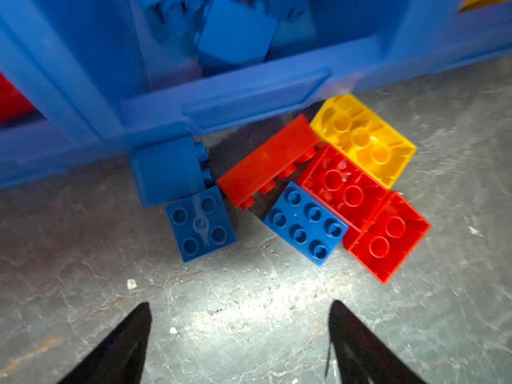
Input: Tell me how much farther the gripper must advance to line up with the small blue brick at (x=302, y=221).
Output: Approx. 5.4 centimeters.
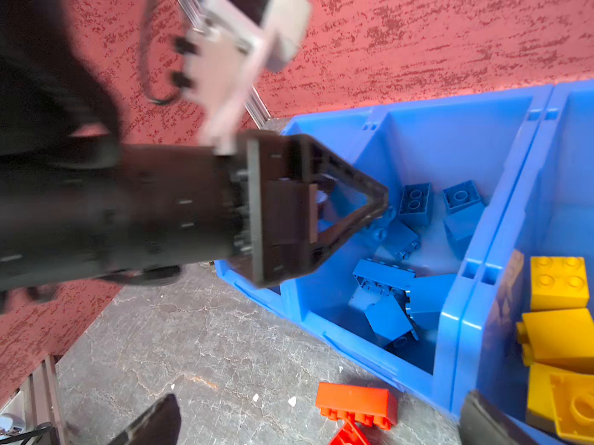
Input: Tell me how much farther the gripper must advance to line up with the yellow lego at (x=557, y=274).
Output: Approx. 12.1 centimeters.
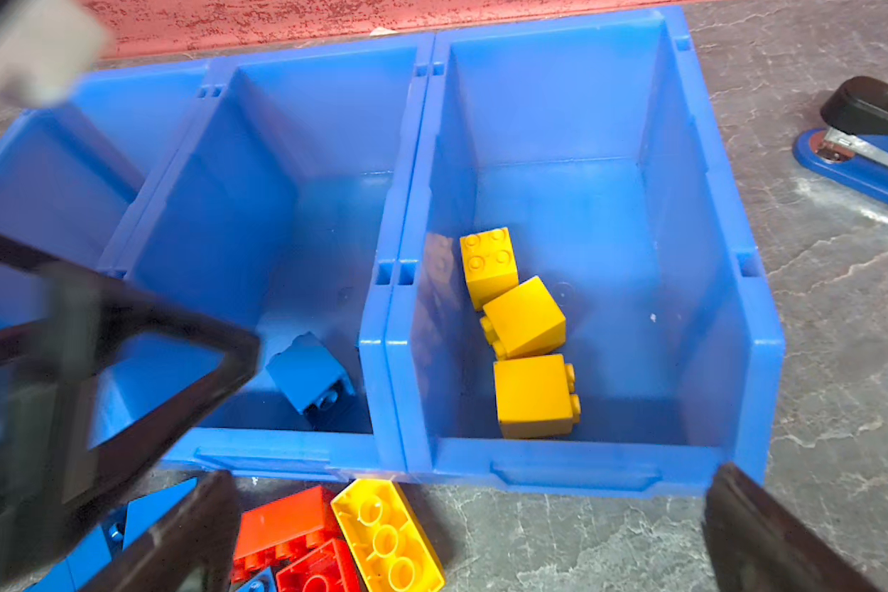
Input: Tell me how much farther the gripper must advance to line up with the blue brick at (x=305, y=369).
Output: Approx. 15.5 centimeters.
